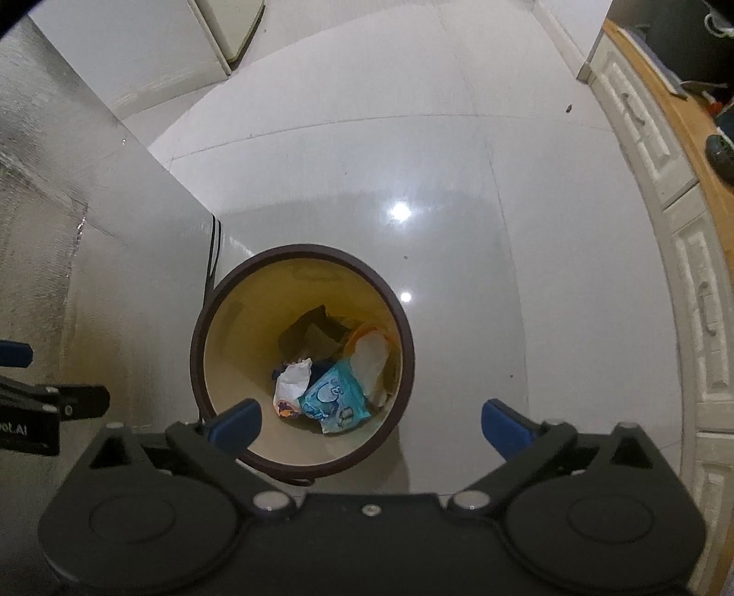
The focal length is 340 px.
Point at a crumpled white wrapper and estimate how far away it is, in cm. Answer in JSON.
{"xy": [291, 383], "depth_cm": 47.1}
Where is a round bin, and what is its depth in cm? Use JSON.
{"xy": [198, 348], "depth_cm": 35.7}
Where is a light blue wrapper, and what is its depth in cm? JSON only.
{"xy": [335, 396], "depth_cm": 46.7}
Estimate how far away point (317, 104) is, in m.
0.731
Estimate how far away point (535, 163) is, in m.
0.651
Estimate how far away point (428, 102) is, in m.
0.705
